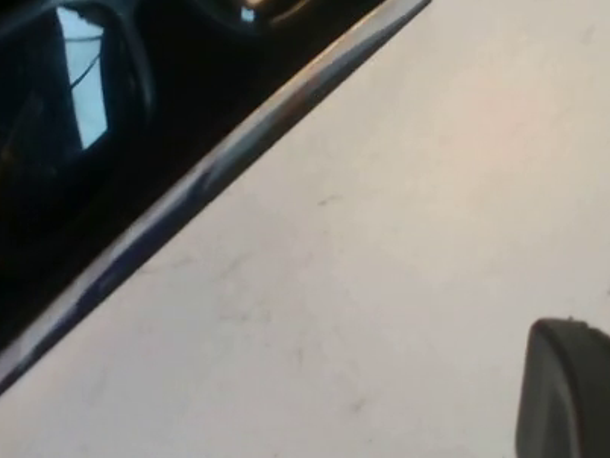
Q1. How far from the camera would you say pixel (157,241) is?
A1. 19.9 centimetres.

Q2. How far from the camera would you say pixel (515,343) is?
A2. 21.9 centimetres.

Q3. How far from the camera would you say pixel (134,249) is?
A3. 18.8 centimetres.

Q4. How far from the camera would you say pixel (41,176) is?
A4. 17.0 centimetres.

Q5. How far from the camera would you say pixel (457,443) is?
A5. 20.6 centimetres.

